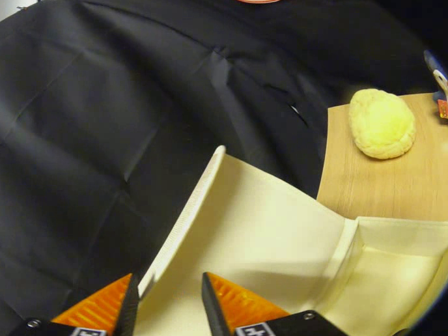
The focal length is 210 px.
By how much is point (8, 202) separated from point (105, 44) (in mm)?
682

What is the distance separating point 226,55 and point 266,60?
0.156 m

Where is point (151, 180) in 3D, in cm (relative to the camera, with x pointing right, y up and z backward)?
(-20.8, -4.1, -58.9)

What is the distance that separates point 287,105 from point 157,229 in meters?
0.740

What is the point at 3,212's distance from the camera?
32.3 centimetres

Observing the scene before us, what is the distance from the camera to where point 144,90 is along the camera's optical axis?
0.615 meters

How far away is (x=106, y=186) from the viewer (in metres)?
0.518

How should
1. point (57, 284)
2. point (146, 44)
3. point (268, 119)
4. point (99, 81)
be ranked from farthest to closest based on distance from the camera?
point (268, 119) → point (146, 44) → point (99, 81) → point (57, 284)

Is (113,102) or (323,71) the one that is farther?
(323,71)

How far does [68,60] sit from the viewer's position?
1.619ft

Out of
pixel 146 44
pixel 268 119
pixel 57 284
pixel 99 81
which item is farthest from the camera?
pixel 268 119

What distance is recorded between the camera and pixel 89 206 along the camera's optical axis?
47.7cm

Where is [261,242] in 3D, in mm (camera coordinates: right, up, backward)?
(33, -65, -158)

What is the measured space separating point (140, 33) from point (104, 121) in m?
0.441

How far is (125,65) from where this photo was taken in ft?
1.935

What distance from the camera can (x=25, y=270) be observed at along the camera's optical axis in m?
0.321

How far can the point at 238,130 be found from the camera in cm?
81.5

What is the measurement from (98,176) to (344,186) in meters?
0.623

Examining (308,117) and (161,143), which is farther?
(308,117)

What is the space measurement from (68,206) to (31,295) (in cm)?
34.9

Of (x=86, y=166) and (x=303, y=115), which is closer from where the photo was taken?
(x=86, y=166)

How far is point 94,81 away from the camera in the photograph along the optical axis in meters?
0.538

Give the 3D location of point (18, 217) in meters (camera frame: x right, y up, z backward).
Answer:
(-0.523, -0.140, -0.350)
